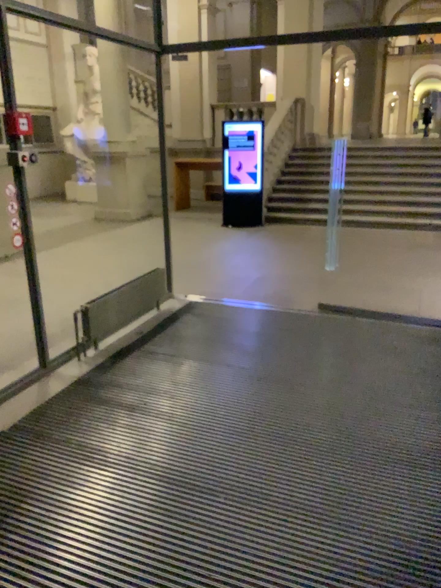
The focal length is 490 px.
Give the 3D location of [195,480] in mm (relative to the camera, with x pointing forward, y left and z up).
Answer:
(2355, 116, -920)

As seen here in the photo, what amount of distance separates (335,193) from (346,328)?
121 centimetres

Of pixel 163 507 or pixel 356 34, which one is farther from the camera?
pixel 356 34

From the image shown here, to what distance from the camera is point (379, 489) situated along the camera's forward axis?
228cm

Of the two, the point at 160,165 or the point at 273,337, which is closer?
the point at 273,337

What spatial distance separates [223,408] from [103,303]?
1.47 m

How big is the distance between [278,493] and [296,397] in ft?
2.94

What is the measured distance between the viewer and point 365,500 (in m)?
2.21

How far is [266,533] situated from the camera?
2035 millimetres

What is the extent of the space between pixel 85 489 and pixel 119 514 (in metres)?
0.25

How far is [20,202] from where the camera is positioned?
3.11 metres

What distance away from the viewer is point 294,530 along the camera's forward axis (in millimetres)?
2045

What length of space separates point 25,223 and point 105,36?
1619mm

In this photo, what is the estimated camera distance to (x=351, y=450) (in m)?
2.57

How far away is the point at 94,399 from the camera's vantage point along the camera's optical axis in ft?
10.1

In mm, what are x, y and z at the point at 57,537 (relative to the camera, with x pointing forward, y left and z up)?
(2021, 665, -1025)

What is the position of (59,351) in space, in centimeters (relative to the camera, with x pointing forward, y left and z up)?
(380, 123, -49)

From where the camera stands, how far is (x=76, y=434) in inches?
107

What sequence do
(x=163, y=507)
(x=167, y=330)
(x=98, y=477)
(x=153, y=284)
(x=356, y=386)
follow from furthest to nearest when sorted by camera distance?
1. (x=153, y=284)
2. (x=167, y=330)
3. (x=356, y=386)
4. (x=98, y=477)
5. (x=163, y=507)

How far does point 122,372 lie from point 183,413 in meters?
0.73

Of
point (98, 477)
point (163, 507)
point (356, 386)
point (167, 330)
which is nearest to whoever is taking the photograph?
point (163, 507)

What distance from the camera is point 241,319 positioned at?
14.3 ft

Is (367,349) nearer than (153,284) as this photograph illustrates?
Yes
